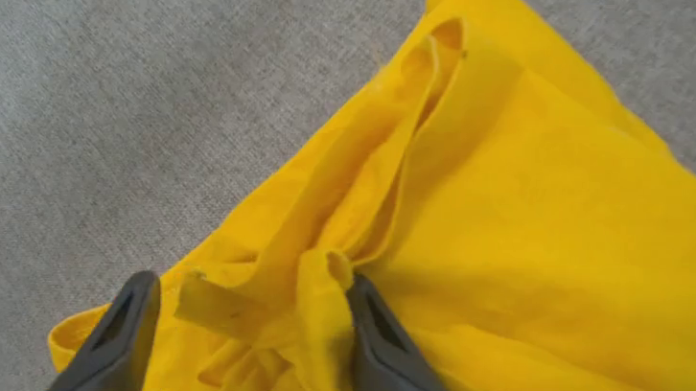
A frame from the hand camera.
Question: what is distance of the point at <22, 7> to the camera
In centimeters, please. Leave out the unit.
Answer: 17.3

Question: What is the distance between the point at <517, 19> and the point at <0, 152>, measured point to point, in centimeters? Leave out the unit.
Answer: 17.9

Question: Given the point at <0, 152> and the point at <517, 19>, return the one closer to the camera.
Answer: point at <517, 19>

